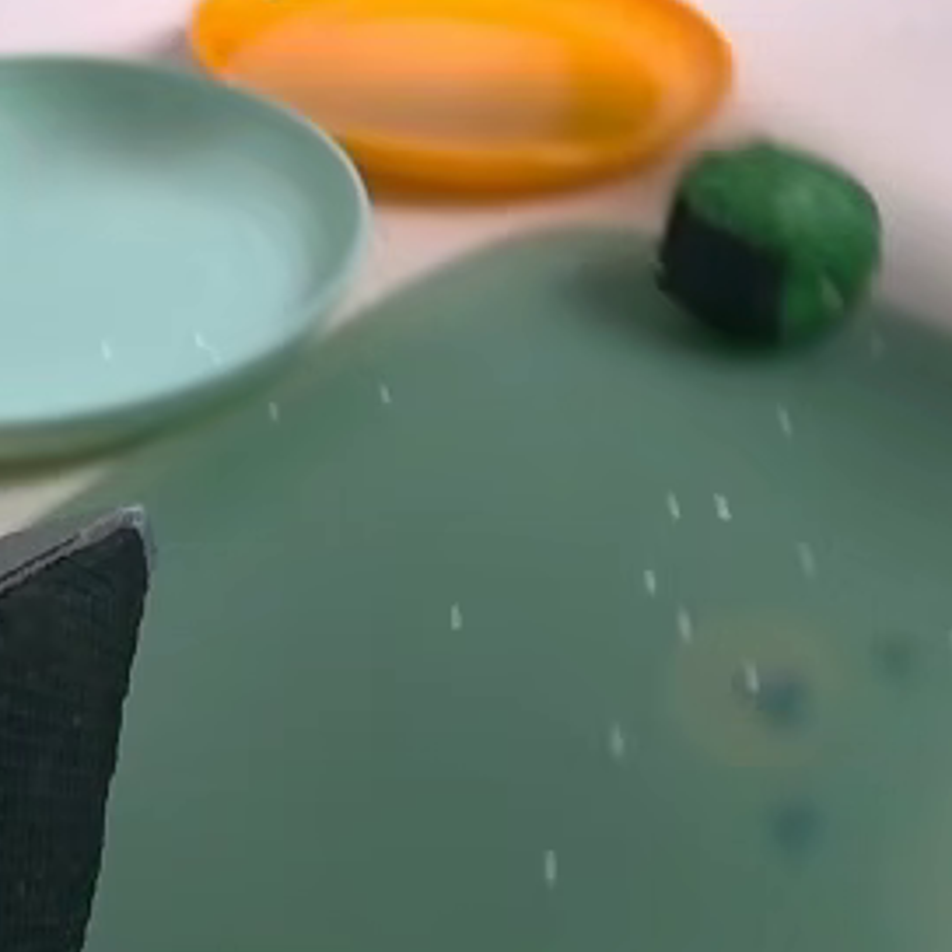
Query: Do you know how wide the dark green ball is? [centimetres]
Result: approx. 5.6 centimeters
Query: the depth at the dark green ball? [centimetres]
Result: approx. 34.7 centimeters
